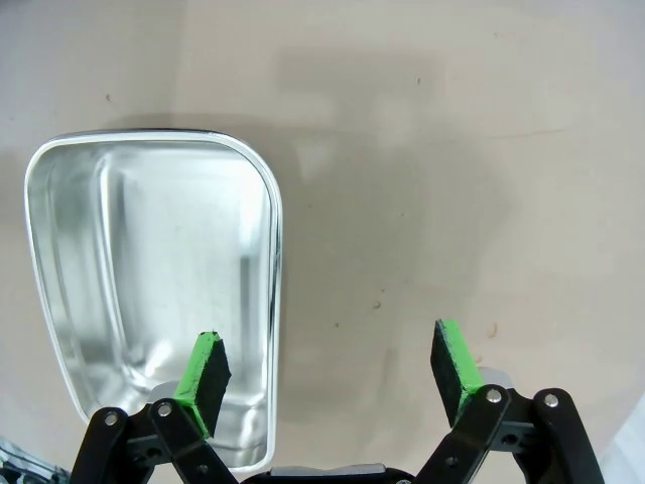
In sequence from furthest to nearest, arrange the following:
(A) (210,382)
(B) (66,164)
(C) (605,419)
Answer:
(C) (605,419), (B) (66,164), (A) (210,382)

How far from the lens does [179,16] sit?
0.151 meters

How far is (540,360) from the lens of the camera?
218 millimetres

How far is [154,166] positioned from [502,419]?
7.49 inches

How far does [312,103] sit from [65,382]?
0.940ft

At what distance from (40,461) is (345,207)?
46.4 centimetres

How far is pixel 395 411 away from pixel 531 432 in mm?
163

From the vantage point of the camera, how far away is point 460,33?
153 mm

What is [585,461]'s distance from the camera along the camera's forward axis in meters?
0.060

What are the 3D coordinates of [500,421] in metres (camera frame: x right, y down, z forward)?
(0.045, 0.044, 0.079)

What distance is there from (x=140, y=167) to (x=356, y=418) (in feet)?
0.691

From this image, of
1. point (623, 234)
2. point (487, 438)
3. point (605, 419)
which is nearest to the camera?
point (487, 438)

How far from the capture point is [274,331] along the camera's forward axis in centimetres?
20.8

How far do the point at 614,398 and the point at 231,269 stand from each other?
0.341 meters

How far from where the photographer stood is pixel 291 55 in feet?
0.524

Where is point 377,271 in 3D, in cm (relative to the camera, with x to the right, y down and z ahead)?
(2.9, 1.2, 19.7)

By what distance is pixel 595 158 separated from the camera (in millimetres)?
171

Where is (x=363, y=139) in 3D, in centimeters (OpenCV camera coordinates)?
(2.0, -5.4, 17.4)

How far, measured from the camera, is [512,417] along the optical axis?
0.277 feet

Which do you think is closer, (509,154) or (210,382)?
(210,382)

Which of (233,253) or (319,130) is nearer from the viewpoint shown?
(319,130)

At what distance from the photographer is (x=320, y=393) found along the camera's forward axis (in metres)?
0.228
